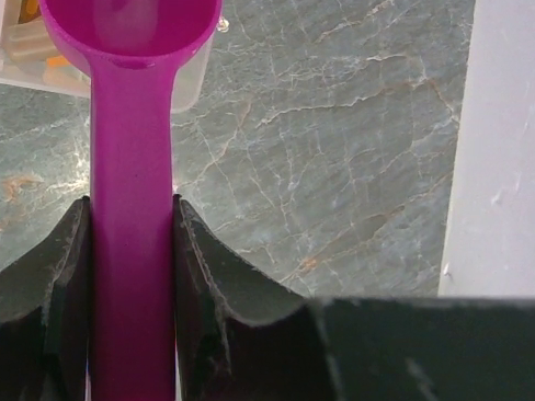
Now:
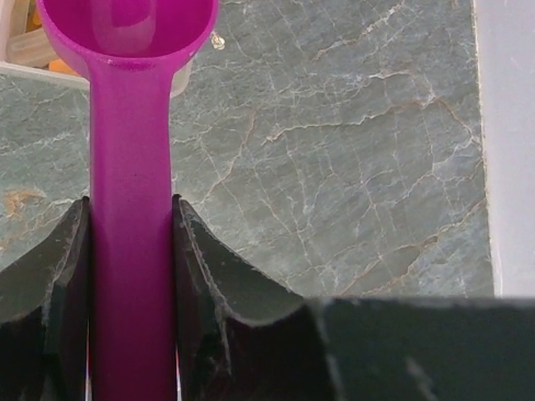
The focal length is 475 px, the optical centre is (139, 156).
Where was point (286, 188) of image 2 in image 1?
[275, 167]
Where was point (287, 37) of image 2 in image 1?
[292, 19]
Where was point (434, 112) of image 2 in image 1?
[422, 93]
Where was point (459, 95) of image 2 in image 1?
[449, 76]
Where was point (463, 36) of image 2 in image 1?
[463, 17]
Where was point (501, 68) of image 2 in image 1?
[492, 49]
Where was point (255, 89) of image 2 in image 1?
[255, 72]
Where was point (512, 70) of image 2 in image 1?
[502, 51]
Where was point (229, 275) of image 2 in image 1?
on the gripper
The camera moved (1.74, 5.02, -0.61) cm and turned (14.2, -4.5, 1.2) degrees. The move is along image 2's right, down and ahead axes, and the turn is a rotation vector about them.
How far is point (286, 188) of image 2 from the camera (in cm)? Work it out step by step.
Same point in image 1: (275, 167)
Lens distortion: small
Without the rotation = (275, 167) rotated by (-14.2, 4.5, -1.2) degrees = (324, 286)
Shift in y = 286 − 188 = 98 px
Pixels from centre = 286 − 156 = 130 px
Depth = (focal length × move down − pixels from centre × move ahead) / shift = (475 × 5.02 − 130 × (-0.61)) / 98 = (2384.5 − (-79.3)) / 98 = 2463.8 / 98 = 25.1 cm
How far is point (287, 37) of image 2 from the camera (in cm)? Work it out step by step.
Same point in image 1: (292, 19)
Lens distortion: small
Without the rotation = (292, 19) rotated by (-14.2, 4.5, -1.2) degrees = (326, 135)
Shift in y = 135 − 37 = 98 px
Pixels from centre = 135 − 156 = -21 px
Depth = (focal length × move down − pixels from centre × move ahead) / shift = (475 × 5.02 − (-21) × (-0.61)) / 98 = (2384.5 − 12.81) / 98 = 2371.69 / 98 = 24.2 cm
